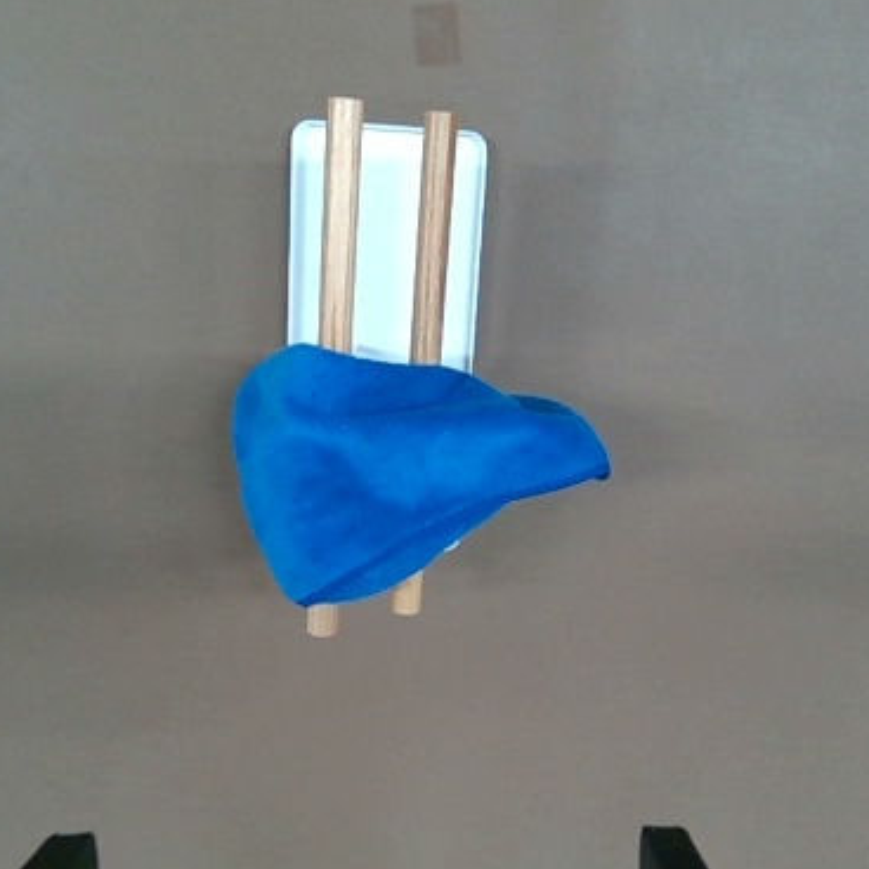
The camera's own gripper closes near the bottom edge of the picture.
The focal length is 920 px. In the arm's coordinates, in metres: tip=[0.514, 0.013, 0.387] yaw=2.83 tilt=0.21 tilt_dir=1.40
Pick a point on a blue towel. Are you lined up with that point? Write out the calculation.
Blue towel: pixel (369, 461)
Going straight down, the gripper lands at: (390, 471)
Gap right in the image ≈ -0.009 m
Gap up in the image ≈ 0.005 m
Image right, in the arm's axes = (cos(yaw), sin(yaw)) = (cos(2.83), sin(2.83)) = (-0.952, 0.307)
Image up, in the arm's axes = (-sin(yaw), cos(yaw)) = (-0.307, -0.952)
Move = gap right * image right + gap up * image up = -0.009 * (-0.952, 0.307) + 0.005 * (-0.307, -0.952) = (0.007, -0.008) m
New position = tip + move = (0.514, 0.013) + (0.007, -0.008) = (0.521, 0.005) m
Distance to move = sqrt(0.007^2 + (-0.008)^2) = 0.011 m
Lined up (within 0.02 m)? 0.011 < 0.02, so yes
